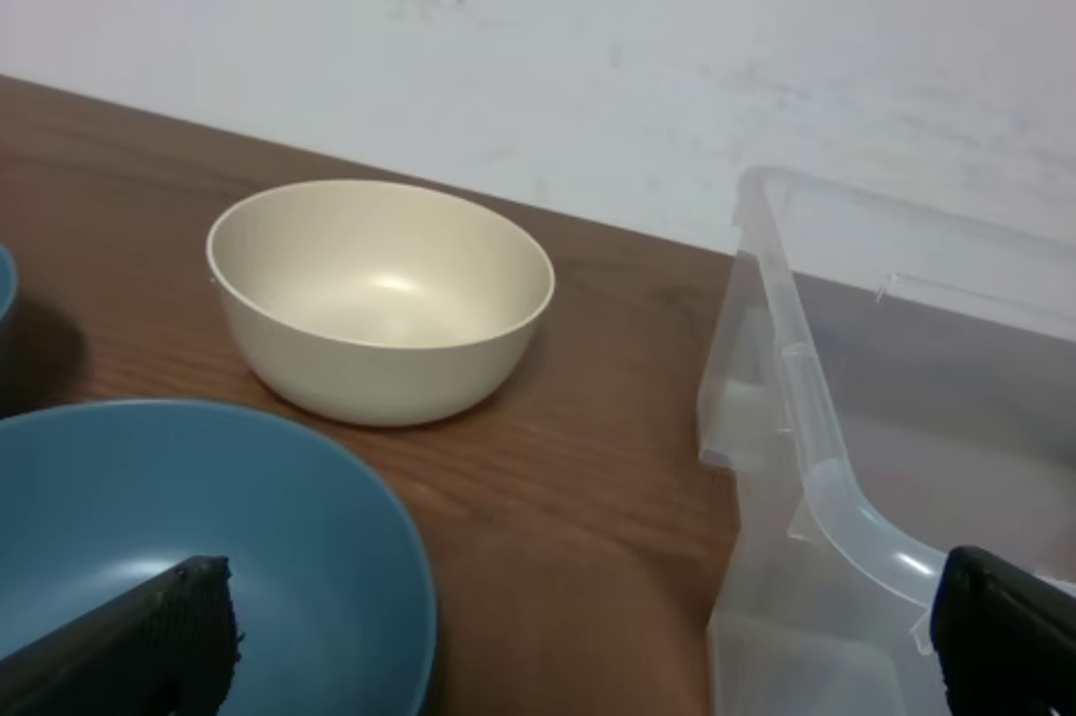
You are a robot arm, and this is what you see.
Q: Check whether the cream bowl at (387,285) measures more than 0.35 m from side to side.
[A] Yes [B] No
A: [B]
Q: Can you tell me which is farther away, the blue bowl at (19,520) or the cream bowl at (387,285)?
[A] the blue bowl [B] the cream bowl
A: [B]
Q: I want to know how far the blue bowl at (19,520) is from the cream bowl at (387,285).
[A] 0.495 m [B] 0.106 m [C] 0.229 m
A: [C]
